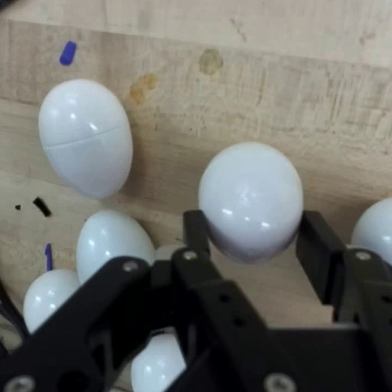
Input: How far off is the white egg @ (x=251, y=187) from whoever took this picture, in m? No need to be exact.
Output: roughly 0.15 metres
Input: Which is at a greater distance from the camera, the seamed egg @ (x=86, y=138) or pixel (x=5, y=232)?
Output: pixel (x=5, y=232)
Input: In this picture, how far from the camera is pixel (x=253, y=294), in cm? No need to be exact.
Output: roughly 23 centimetres
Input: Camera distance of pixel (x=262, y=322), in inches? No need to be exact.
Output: roughly 4 inches
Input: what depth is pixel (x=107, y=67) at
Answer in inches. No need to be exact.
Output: roughly 9 inches
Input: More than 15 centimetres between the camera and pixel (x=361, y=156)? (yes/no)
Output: yes
